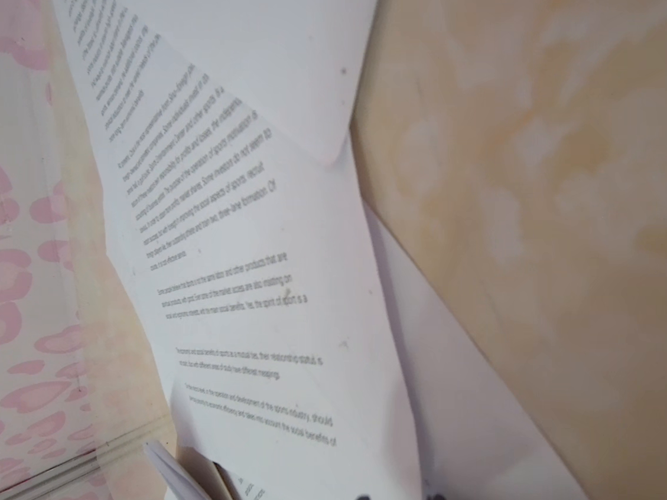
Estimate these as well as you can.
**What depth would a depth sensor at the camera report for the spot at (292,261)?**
12.4cm

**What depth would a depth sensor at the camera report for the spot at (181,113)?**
16.1cm

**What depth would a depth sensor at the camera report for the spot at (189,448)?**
26.4cm

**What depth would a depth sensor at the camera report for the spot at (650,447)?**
5.4cm

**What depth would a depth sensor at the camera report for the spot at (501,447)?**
7.7cm

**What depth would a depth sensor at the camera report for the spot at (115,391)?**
43.6cm

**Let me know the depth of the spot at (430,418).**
9.1cm

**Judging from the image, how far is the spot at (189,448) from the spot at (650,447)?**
26.9cm

